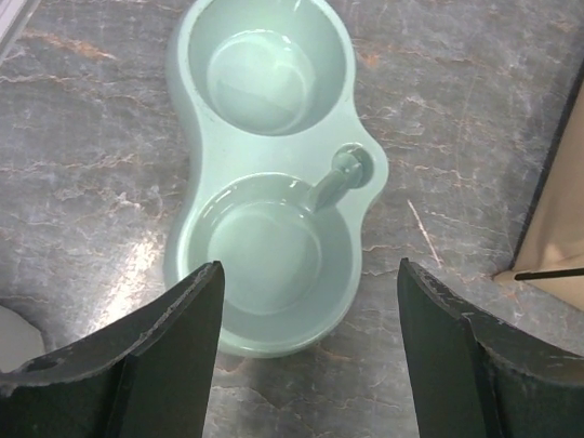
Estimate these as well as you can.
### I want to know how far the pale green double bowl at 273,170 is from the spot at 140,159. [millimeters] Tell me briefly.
Around 114 millimetres.

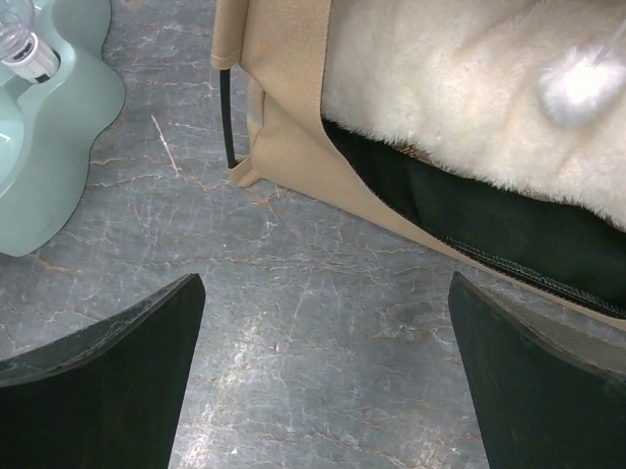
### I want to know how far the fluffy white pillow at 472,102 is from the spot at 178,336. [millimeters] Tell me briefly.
Around 221 millimetres.

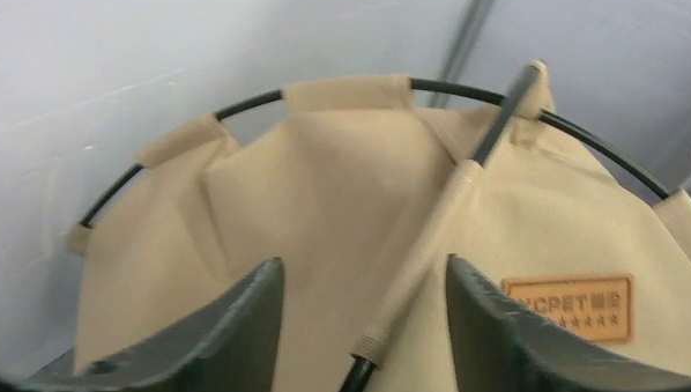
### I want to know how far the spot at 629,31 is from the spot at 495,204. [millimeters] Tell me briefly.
Around 574 millimetres.

